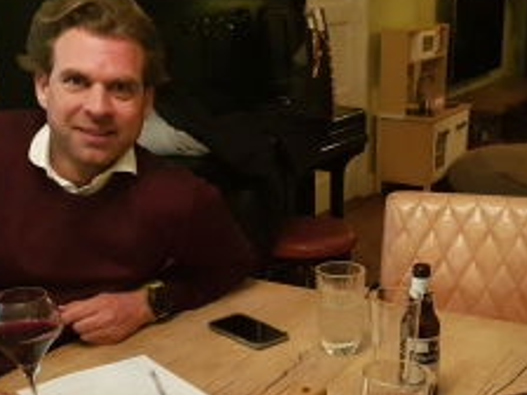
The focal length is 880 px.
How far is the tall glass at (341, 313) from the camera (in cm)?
148.2
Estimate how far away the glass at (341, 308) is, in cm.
148.2
